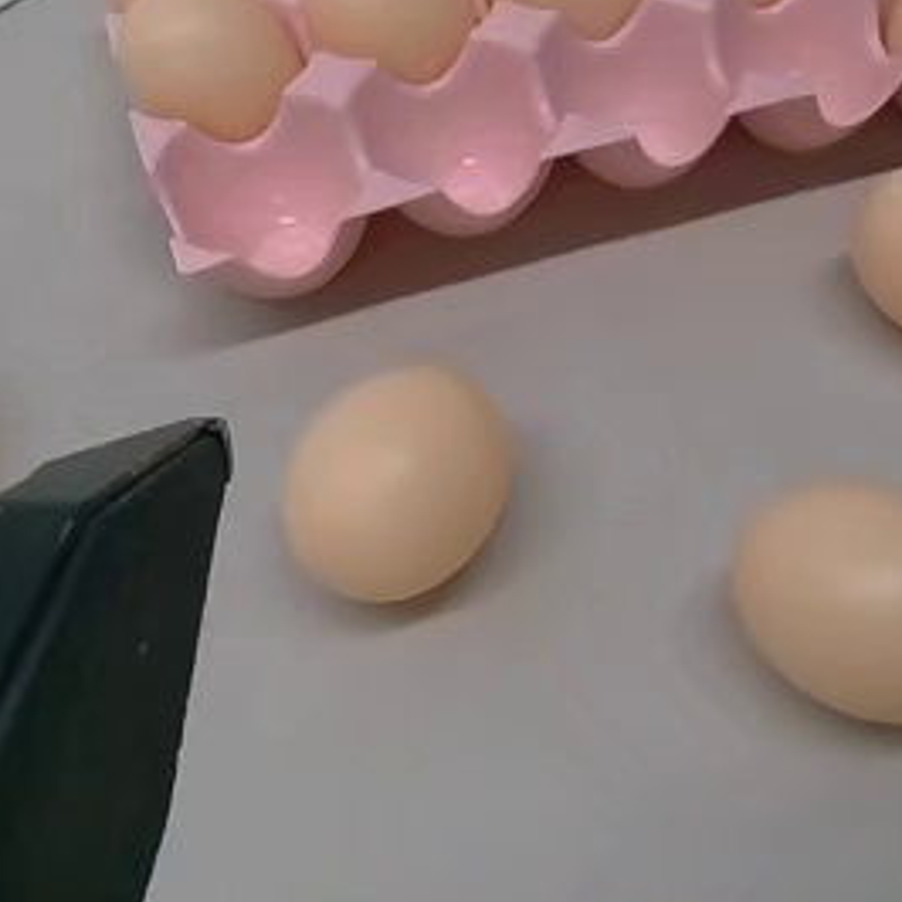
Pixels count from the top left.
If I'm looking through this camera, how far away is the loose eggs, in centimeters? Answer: 23.0
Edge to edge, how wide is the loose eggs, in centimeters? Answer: 4.6
